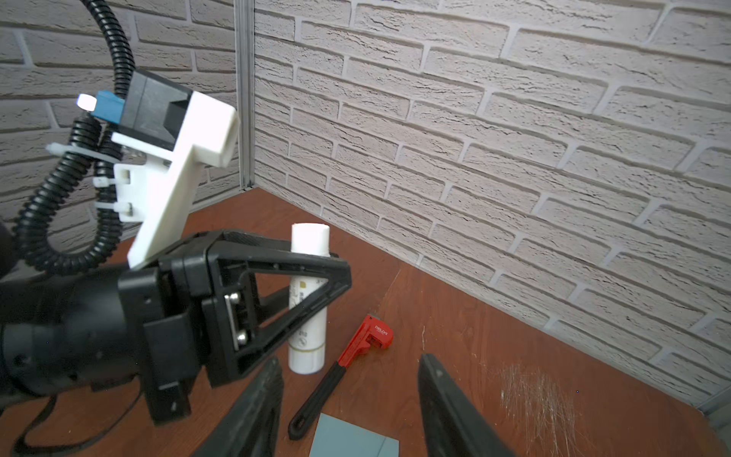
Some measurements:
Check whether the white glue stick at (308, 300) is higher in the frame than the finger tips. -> Yes.
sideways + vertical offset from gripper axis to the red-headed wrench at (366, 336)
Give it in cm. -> The gripper should go 3.1 cm to the right and 27.4 cm down.
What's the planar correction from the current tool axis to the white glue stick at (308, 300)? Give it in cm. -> The in-plane displacement from the gripper axis to the white glue stick at (308, 300) amounts to 2.4 cm to the left and 2.1 cm down.
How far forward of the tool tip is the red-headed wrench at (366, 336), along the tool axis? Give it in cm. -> About 25.0 cm.
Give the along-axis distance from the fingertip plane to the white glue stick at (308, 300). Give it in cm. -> Around 5.8 cm forward.
